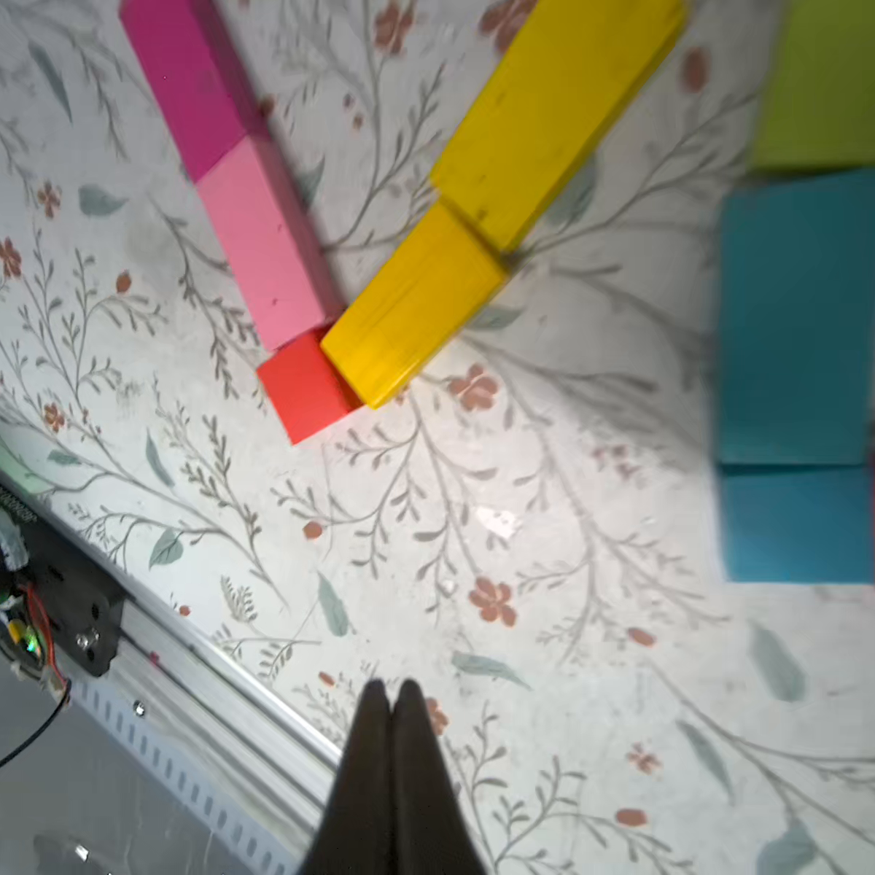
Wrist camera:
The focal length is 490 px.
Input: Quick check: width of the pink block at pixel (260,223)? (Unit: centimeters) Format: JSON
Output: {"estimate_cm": 3.1}
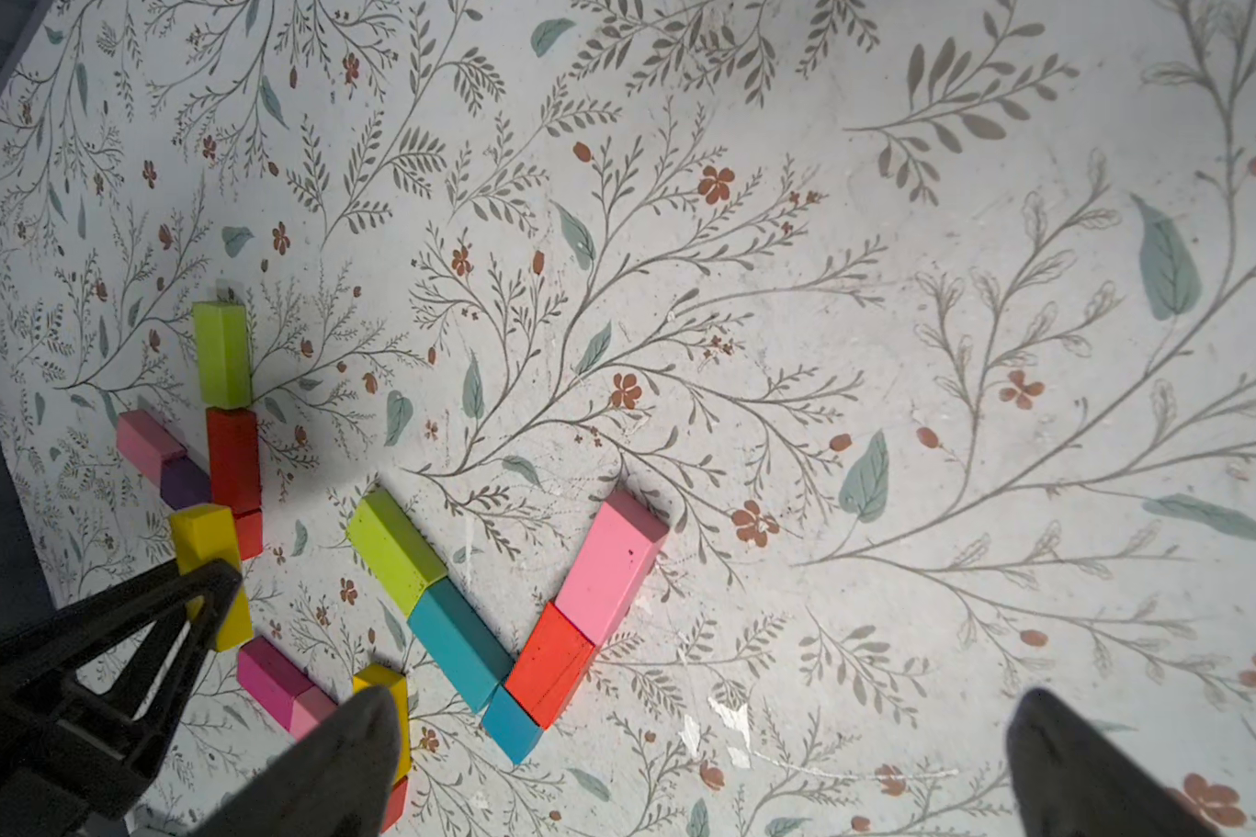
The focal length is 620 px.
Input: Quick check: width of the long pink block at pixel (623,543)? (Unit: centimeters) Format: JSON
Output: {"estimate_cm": 3.1}
